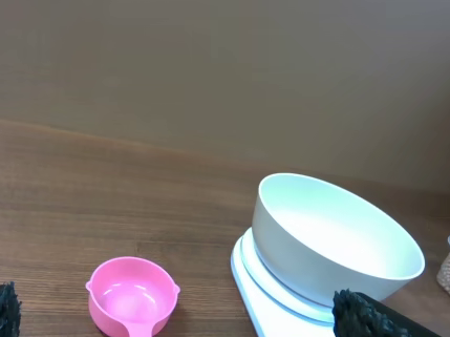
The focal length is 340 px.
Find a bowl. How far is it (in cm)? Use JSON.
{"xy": [335, 247], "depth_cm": 40.6}
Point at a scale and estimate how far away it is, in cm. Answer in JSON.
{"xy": [293, 321], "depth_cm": 31.3}
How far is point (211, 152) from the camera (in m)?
0.669
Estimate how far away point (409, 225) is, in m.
0.639
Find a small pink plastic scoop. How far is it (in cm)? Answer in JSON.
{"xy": [134, 290], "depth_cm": 31.3}
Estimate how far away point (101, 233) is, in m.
0.380
